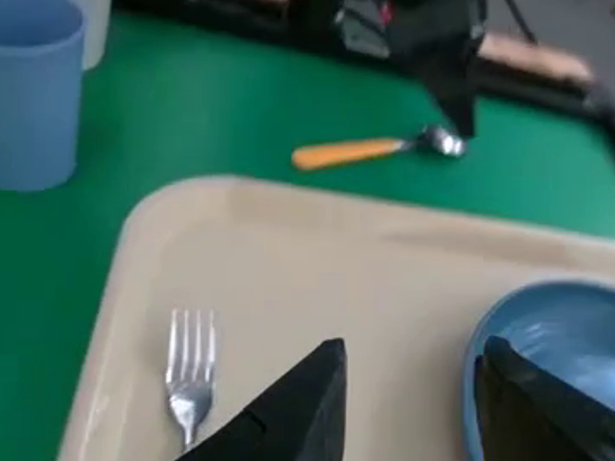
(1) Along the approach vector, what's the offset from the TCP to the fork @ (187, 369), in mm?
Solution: 169 mm more.
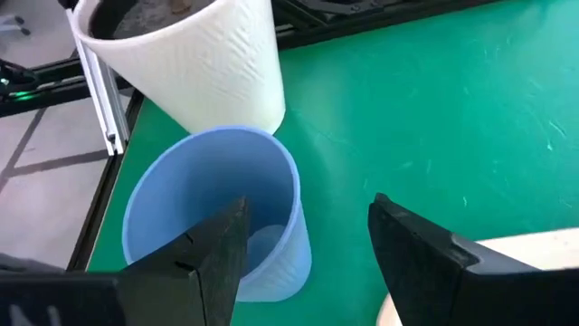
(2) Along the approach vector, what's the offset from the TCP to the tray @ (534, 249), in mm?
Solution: 41 mm more.
